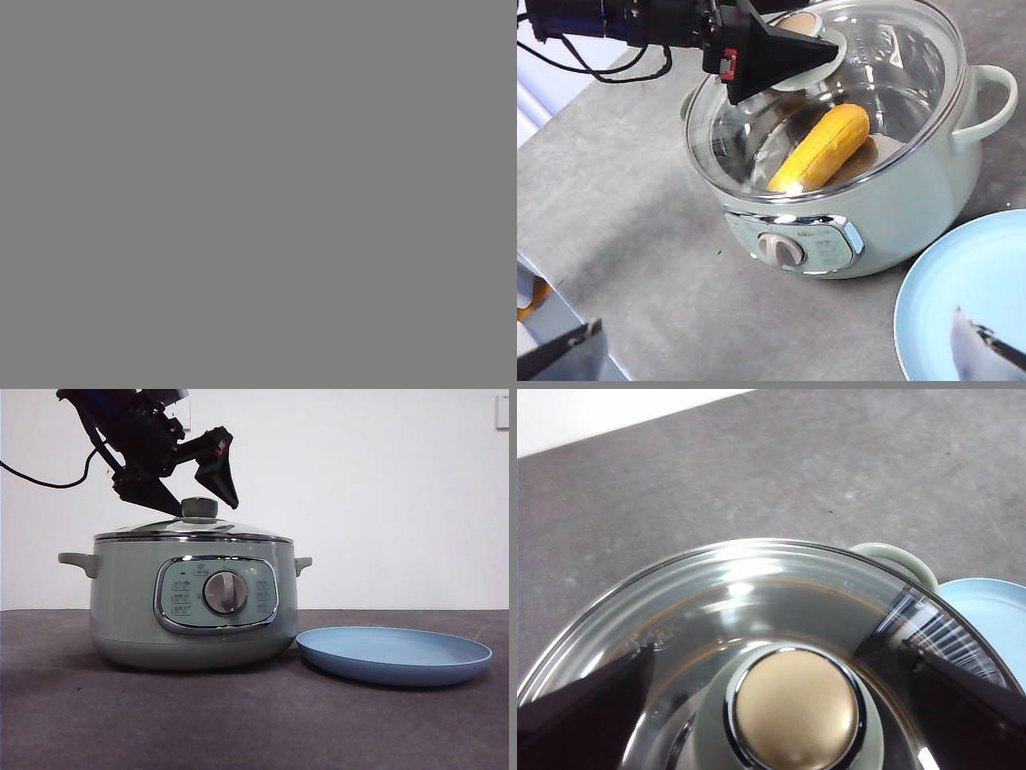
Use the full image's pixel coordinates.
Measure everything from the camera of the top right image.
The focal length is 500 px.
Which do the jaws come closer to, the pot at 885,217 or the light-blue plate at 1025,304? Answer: The pot
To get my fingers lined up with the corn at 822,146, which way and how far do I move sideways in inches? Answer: 1.4 in to the right
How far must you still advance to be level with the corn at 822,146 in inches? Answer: 13.2 in
